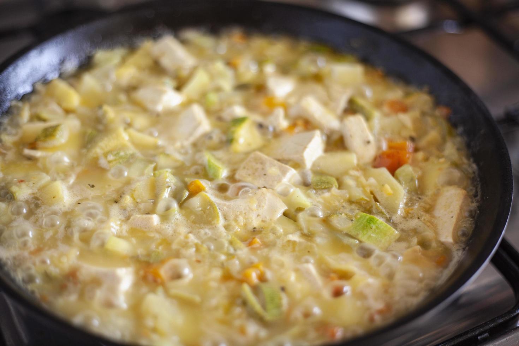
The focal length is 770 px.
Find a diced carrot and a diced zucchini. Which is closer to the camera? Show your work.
Diced carrot: pixel (395, 155), depth ≈ 39.8 cm
Diced zucchini: pixel (373, 231), depth ≈ 35.9 cm
Comparison: 35.9 < 39.8
Closer to the camera: diced zucchini
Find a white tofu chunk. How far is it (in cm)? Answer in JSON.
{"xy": [252, 208], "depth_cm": 36.5}
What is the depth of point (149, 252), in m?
0.349
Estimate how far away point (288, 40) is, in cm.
48.5
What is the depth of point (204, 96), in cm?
43.7
